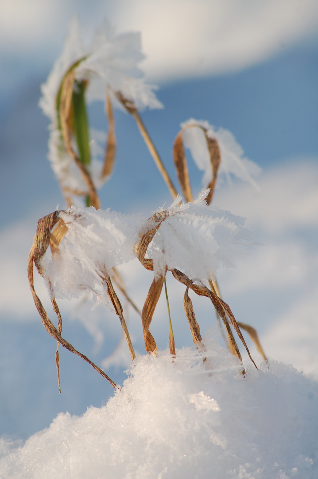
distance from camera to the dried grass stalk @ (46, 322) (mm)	117
